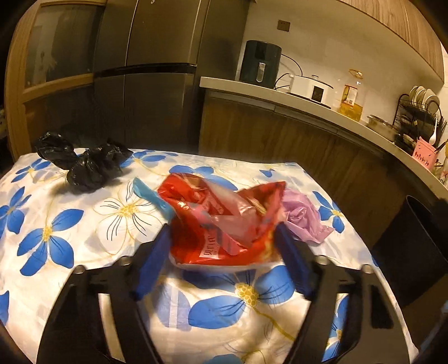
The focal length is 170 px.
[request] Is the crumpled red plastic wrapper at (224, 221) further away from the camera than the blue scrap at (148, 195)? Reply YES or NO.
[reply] NO
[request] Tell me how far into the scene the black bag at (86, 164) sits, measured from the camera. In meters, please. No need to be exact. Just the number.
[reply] 0.17
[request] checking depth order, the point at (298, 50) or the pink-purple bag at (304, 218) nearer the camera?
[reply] pink-purple bag at (304, 218)
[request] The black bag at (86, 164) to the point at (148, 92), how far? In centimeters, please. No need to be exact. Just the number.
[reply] 63
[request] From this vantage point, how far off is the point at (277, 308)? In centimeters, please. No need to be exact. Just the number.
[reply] 11
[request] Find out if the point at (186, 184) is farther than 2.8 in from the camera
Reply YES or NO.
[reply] YES
